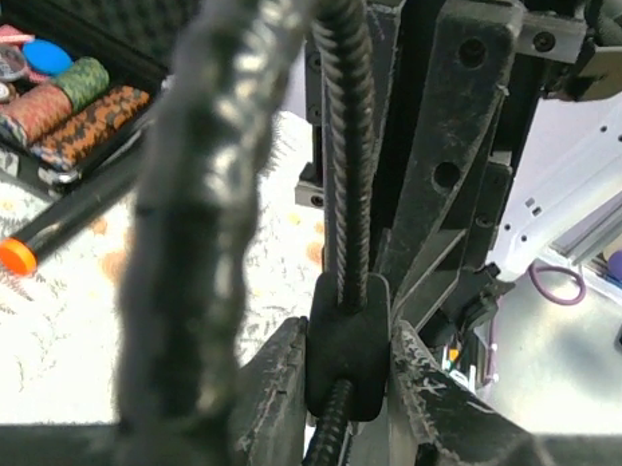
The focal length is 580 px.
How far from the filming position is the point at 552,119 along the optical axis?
53.8 cm

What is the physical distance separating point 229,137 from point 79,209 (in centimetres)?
53.8

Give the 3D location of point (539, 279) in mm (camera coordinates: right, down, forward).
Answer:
(337, 68, 822)

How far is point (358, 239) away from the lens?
0.11 meters

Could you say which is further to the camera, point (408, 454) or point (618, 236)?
point (618, 236)

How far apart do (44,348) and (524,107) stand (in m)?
0.43

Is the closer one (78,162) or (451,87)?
(451,87)

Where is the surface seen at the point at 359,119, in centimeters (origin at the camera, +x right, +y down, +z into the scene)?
(0.8, -1.7, 8.7)

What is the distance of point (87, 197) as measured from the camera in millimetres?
553

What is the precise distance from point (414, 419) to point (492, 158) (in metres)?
0.12

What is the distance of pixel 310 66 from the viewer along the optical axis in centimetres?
17.4

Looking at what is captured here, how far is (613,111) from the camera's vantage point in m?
0.47

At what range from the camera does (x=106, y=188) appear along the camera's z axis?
568 millimetres

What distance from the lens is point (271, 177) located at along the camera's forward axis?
72.5cm

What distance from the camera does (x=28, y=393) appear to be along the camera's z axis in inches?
17.64

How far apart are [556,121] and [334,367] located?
1.612 feet

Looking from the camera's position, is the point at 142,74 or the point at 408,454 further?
the point at 142,74

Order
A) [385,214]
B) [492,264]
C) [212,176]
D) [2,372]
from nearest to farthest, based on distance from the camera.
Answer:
[212,176] < [385,214] < [2,372] < [492,264]

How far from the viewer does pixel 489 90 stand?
14.8 centimetres

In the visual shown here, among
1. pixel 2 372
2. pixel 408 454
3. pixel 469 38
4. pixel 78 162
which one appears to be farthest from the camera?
pixel 78 162

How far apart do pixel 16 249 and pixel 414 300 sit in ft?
1.33

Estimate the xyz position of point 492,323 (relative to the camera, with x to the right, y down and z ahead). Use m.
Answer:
(0.228, 0.113, 0.704)

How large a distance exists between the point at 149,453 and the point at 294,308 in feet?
1.88
